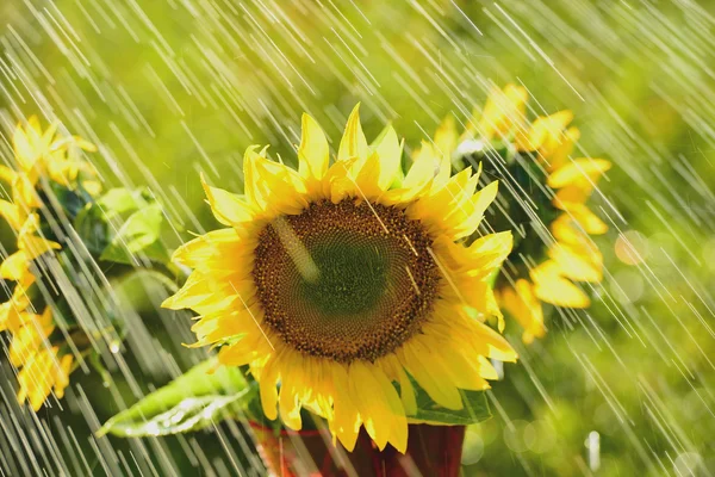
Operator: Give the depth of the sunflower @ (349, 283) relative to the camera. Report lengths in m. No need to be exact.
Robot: 0.67
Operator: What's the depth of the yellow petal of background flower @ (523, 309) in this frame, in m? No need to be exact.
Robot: 0.72
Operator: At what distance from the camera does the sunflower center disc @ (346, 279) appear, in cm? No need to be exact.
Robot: 67
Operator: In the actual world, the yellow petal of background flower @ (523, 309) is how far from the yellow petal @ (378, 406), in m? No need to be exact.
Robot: 0.11
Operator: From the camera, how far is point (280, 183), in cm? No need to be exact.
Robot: 64
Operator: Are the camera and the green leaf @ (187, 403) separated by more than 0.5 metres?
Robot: yes
